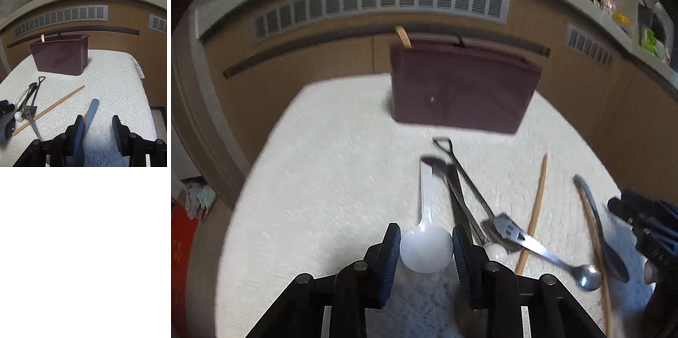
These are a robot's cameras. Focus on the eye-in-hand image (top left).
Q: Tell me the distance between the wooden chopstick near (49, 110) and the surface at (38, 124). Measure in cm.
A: 3.8 cm.
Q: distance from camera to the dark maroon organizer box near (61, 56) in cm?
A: 24.4 cm.
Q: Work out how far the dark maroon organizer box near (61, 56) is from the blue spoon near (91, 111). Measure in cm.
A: 16.3 cm.
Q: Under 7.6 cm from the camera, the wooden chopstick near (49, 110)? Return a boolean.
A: False
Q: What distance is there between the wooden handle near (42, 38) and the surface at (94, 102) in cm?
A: 29.6 cm.
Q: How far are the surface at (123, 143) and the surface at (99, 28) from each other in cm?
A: 44.5 cm.
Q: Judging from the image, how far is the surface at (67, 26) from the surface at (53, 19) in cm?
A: 9.0 cm.
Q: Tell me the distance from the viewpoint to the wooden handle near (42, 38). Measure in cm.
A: 29.8 cm.
